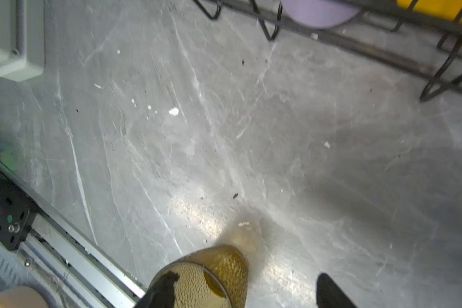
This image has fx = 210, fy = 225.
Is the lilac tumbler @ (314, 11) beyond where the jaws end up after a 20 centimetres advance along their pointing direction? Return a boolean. false
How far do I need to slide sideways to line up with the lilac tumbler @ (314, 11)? 6.1 centimetres to the right
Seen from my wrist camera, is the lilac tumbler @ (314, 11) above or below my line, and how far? 11.1 centimetres up
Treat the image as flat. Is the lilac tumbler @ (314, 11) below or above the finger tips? above
